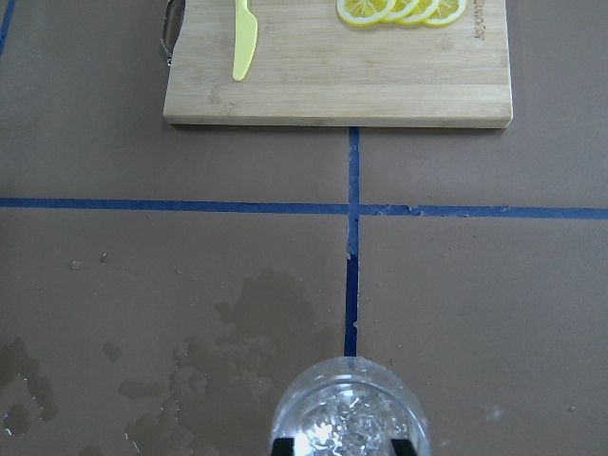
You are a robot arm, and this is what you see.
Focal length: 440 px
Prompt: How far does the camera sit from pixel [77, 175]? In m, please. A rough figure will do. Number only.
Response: 0.44

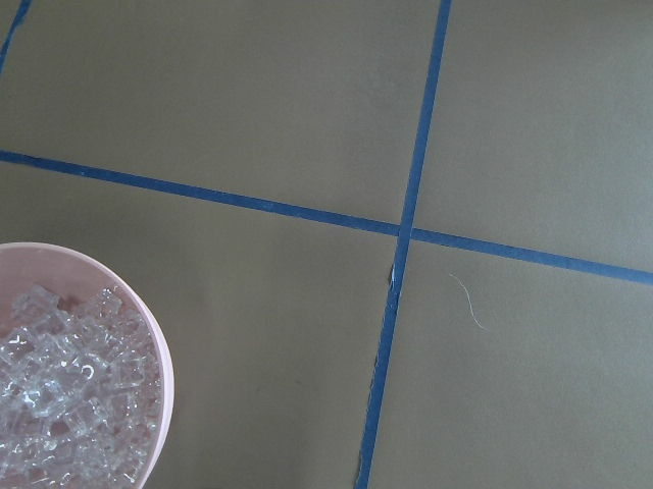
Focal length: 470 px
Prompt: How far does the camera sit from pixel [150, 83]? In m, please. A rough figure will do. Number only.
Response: 0.44

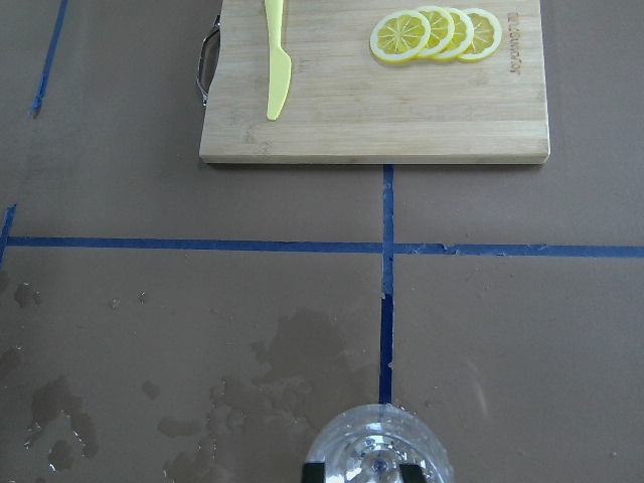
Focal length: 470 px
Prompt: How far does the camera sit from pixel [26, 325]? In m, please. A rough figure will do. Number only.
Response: 0.46

